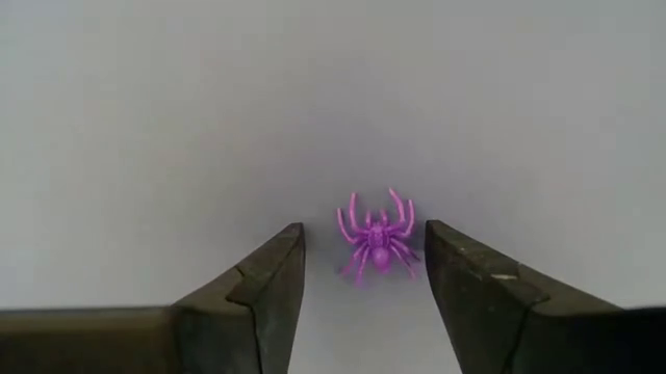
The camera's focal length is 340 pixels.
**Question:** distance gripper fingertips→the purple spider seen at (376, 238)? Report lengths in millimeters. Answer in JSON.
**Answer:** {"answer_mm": 4}

